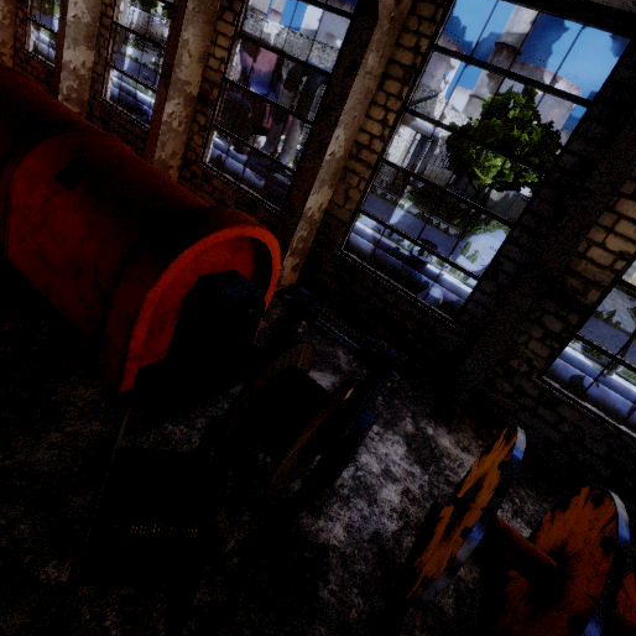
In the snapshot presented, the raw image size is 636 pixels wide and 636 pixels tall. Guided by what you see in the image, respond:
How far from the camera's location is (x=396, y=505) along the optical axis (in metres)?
5.32

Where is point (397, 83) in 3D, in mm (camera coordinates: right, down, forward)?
(1467, -4293, 6863)

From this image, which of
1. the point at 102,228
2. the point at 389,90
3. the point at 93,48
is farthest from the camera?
the point at 93,48

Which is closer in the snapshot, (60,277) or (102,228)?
(102,228)

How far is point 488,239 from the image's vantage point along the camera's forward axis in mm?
29917

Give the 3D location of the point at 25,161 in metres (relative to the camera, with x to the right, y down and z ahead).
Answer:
(-4.09, -2.22, 5.61)

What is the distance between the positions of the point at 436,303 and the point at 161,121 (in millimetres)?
8021

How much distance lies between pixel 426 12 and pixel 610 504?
7.45 m

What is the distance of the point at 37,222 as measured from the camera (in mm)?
5517

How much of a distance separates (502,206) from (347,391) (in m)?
46.0

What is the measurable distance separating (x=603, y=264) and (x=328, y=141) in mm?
4991

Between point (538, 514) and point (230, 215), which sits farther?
point (538, 514)

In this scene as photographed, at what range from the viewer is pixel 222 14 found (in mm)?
8539

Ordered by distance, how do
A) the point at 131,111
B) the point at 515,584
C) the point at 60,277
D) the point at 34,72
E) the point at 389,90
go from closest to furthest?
1. the point at 515,584
2. the point at 60,277
3. the point at 389,90
4. the point at 34,72
5. the point at 131,111

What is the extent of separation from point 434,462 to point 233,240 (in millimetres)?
4525

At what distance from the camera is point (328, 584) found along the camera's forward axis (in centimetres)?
420

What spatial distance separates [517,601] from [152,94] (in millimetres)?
29025

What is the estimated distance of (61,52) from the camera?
10.7m

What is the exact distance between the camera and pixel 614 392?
9.17 m

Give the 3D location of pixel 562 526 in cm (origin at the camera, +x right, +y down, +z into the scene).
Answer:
(252, 212, 411)

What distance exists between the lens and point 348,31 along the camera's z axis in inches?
281

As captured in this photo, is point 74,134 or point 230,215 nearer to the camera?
point 230,215

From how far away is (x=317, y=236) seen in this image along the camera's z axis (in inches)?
337
